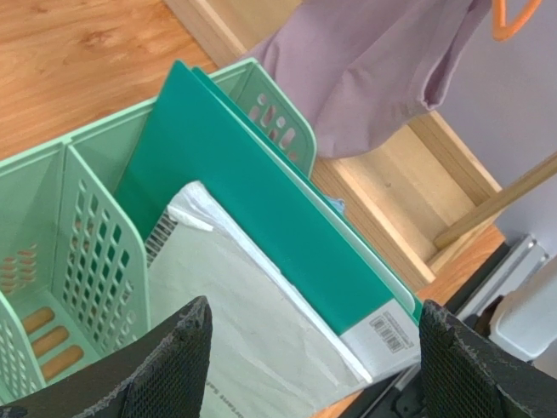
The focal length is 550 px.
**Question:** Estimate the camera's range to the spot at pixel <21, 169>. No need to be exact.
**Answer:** Approximately 34 centimeters

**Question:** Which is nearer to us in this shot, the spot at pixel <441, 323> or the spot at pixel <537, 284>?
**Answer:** The spot at pixel <441, 323>

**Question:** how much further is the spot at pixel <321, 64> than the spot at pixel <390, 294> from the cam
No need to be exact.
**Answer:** Approximately 36 centimeters

